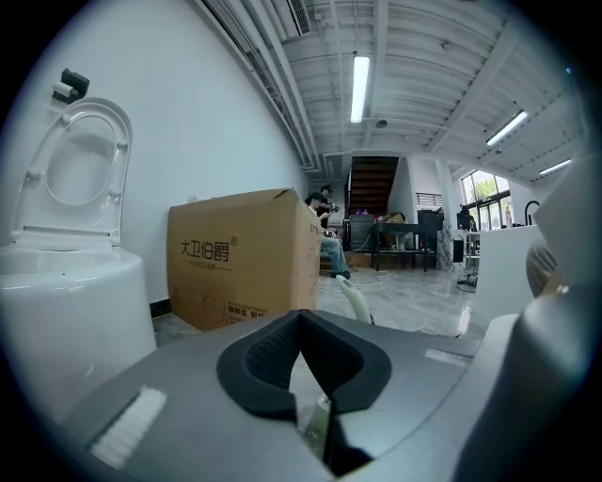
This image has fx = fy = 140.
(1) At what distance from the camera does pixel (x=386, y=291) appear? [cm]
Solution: 123.7 centimetres
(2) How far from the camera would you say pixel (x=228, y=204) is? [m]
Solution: 0.517 metres
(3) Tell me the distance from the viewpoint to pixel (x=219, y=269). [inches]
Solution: 20.4 inches
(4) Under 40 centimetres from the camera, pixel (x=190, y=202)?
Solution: no
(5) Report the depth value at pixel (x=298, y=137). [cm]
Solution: 248.6 centimetres
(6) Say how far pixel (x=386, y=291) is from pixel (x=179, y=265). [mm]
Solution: 1653 millimetres
